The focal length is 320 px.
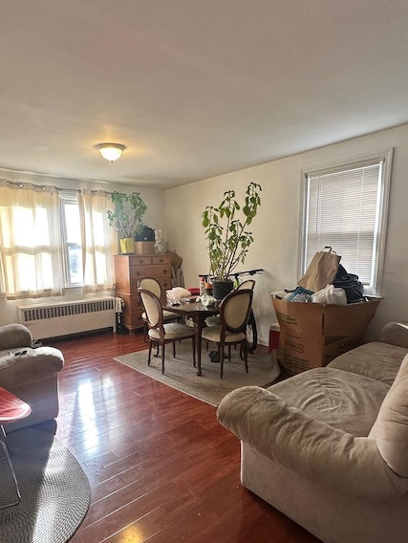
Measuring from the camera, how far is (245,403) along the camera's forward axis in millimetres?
1483

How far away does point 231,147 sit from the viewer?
12.1ft

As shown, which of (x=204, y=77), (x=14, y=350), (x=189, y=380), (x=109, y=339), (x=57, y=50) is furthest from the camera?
(x=109, y=339)

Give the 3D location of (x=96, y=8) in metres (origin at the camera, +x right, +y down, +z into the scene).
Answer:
(-0.49, -1.15, 1.55)

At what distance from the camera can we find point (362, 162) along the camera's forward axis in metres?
3.58

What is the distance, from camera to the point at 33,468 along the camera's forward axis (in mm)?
1765

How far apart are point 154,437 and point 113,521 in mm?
742

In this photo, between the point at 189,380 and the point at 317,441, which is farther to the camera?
the point at 189,380

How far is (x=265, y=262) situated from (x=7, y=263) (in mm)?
3475

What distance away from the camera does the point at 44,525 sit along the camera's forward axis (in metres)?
1.38

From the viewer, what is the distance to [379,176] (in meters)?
3.47

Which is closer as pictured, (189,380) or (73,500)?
(73,500)

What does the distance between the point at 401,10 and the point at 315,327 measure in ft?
7.18

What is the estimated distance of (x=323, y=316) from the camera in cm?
298

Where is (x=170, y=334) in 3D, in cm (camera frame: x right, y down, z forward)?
(-38, 71, 342)

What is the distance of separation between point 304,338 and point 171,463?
1.81m

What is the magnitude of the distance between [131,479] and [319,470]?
1133mm

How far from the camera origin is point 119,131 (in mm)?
3047

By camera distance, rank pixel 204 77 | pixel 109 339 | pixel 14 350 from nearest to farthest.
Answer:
pixel 204 77 < pixel 14 350 < pixel 109 339

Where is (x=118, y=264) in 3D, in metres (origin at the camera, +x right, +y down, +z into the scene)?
(-1.42, -0.07, 5.17)

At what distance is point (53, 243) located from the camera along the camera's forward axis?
4609 millimetres

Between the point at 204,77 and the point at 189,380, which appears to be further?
the point at 189,380

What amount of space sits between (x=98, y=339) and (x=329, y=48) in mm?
4296
